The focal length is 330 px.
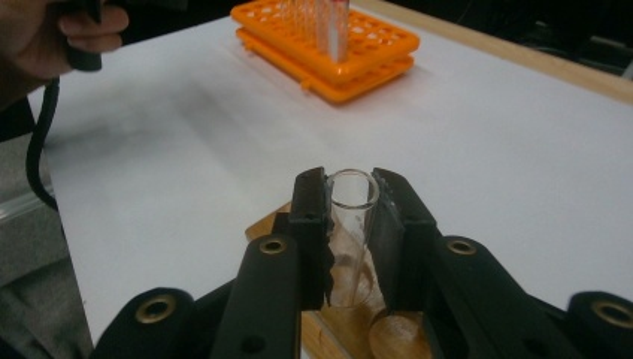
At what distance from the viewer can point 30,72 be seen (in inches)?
10.61

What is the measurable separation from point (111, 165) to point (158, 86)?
144 millimetres

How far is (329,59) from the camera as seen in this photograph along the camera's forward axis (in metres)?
0.330

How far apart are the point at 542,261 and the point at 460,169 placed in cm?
9.4

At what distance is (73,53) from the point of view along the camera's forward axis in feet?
0.881

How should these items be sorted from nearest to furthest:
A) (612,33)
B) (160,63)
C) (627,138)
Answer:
(627,138), (160,63), (612,33)

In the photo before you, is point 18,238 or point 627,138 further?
point 18,238

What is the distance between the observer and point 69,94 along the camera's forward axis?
0.403 m

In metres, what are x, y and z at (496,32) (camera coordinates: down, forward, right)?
(-0.742, 1.630, 0.913)

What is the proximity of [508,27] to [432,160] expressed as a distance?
1.809m

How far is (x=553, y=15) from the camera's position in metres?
1.661

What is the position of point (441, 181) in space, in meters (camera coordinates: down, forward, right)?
(0.002, 0.272, 0.105)

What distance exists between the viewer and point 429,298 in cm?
7.4

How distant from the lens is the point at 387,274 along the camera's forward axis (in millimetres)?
82

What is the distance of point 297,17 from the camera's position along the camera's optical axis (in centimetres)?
35.4

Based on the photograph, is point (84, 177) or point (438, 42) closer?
point (84, 177)

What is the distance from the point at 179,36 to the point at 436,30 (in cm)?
40.9

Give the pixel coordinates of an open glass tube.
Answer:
[351,205]
